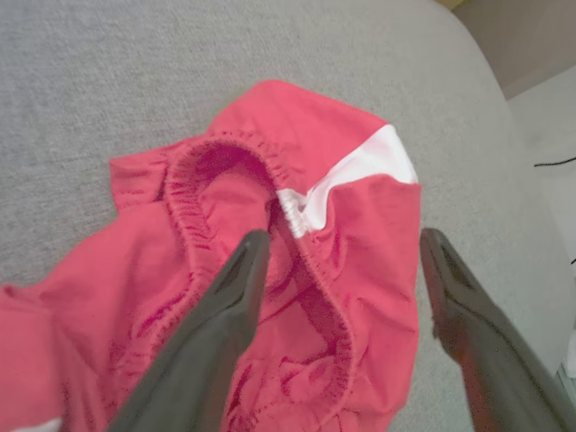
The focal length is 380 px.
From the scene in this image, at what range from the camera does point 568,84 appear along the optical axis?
76.7cm

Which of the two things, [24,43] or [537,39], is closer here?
[24,43]

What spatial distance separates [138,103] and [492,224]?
13.75 inches

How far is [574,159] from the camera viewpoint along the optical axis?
81.3cm

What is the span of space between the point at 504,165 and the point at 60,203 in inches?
18.53

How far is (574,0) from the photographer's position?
55.1 cm

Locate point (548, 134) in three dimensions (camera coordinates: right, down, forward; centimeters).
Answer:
(63.0, -20.0, 83.2)

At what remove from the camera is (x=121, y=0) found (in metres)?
0.212

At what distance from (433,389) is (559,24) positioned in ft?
2.172

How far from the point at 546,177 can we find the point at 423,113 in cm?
70.5

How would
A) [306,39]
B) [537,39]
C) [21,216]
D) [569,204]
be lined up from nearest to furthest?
[21,216] → [306,39] → [537,39] → [569,204]

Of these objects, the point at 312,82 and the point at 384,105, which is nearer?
the point at 312,82

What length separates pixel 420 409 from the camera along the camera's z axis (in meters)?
0.242

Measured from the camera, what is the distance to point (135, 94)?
0.636 feet

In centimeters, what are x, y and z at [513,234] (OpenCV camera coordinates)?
(25.8, 2.2, 40.2)

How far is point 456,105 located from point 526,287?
0.224 meters

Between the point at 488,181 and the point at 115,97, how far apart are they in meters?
0.382

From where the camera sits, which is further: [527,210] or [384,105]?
[527,210]

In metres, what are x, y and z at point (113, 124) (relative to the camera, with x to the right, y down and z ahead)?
(-0.078, -0.042, 0.182)

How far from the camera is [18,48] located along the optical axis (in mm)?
172

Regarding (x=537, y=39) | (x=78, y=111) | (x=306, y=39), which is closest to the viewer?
(x=78, y=111)

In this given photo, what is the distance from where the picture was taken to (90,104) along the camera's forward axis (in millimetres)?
180

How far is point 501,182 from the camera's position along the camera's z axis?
0.429 meters
